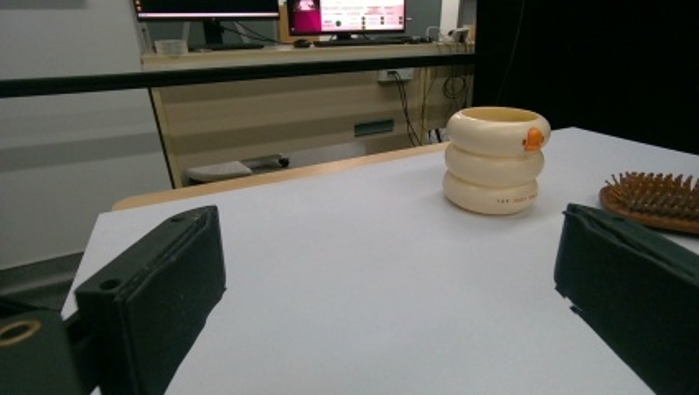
1. Let me know the depth of the cup. Measure in mm.
352
2. Let's figure out how wide the cup is. Measure in mm.
96
